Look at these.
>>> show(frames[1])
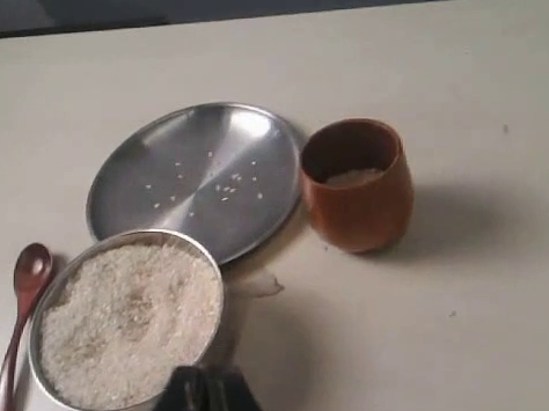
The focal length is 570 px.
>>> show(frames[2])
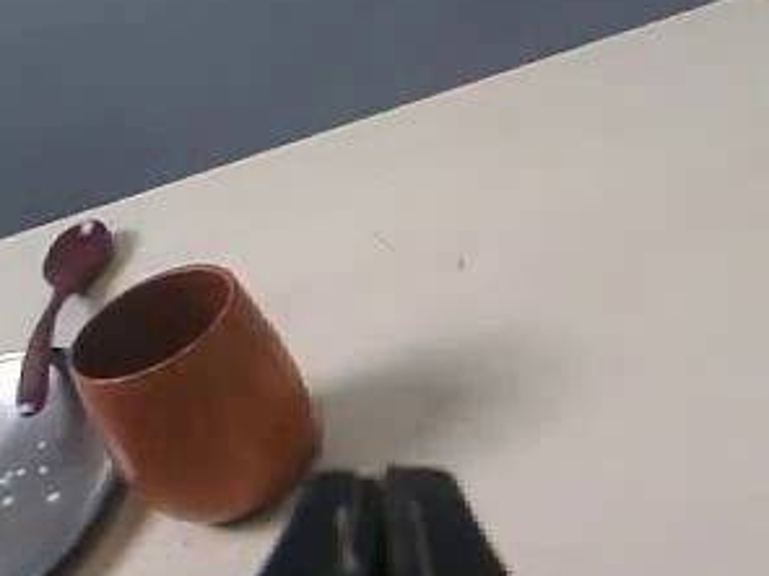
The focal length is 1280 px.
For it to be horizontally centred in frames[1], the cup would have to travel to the left.
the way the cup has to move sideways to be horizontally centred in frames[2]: right.
